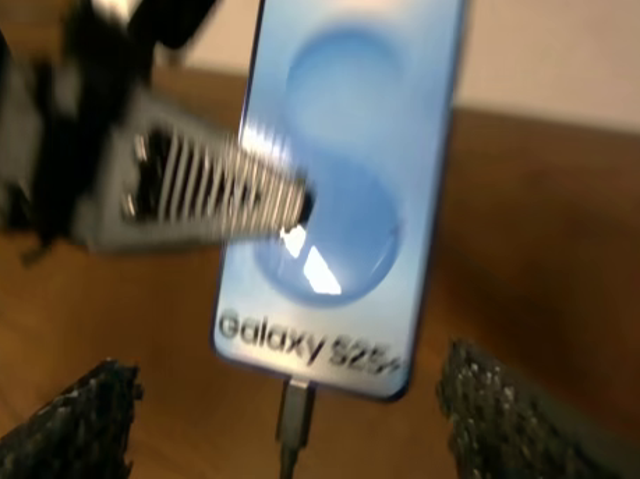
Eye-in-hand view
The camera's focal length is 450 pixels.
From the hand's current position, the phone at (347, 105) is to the right.
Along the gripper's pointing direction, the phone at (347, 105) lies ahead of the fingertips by 7 centimeters.
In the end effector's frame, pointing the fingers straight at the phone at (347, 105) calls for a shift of 2 centimeters right and 5 centimeters up.
